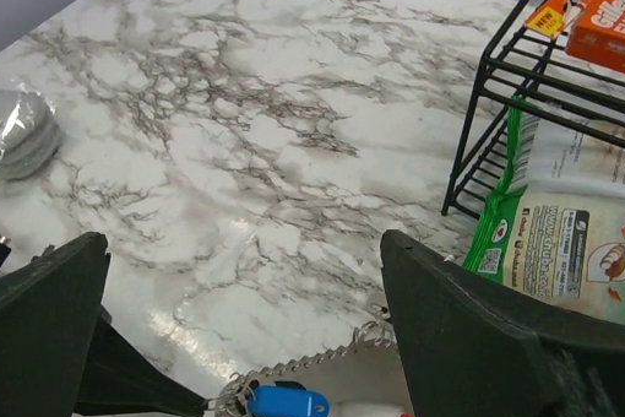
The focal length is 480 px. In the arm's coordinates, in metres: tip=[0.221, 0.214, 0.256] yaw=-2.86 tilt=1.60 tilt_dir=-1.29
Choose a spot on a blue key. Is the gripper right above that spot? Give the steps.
Blue key: at (294, 405)
Going straight down, the gripper lands at: (292, 411)
Gap right in the image: about 0.002 m
Gap up in the image: about 0.003 m
Image right, in the arm's axes = (cos(yaw), sin(yaw)) = (cos(-2.86), sin(-2.86)) = (-0.961, -0.278)
Image up, in the arm's axes = (-sin(yaw), cos(yaw)) = (0.278, -0.961)
Move = gap right * image right + gap up * image up = 0.002 * (-0.961, -0.278) + 0.003 * (0.278, -0.961) = (-0.001, -0.003) m
New position = tip + move = (0.221, 0.214) + (-0.001, -0.003) = (0.220, 0.211) m
Distance to move = sqrt((-0.001)^2 + (-0.003)^2) = 0.003 m
Lined up (within 0.02 m)? 0.003 < 0.02, so yes
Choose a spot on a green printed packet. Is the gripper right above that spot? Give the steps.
Green printed packet: at (569, 250)
Going straight down, the gripper lands at: (292, 411)
Gap right in the image: about 0.187 m
Gap up in the image: about 0.088 m
Image right, in the arm's axes = (cos(yaw), sin(yaw)) = (cos(-2.86), sin(-2.86)) = (-0.961, -0.278)
Image up, in the arm's axes = (-sin(yaw), cos(yaw)) = (0.278, -0.961)
Move = gap right * image right + gap up * image up = 0.187 * (-0.961, -0.278) + 0.088 * (0.278, -0.961) = (-0.155, -0.137) m
New position = tip + move = (0.221, 0.214) + (-0.155, -0.137) = (0.066, 0.077) m
Distance to move = sqrt((-0.155)^2 + (-0.137)^2) = 0.207 m
Lined up (within 0.02 m)? 0.207 >= 0.02, so no
